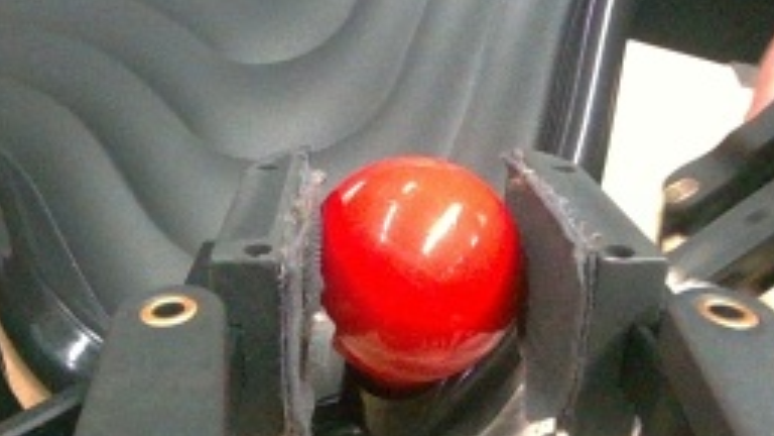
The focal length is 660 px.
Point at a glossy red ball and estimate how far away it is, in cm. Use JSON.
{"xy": [418, 267], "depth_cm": 9.0}
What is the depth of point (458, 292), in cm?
9.0
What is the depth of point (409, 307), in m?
0.090
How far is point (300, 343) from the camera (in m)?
0.085
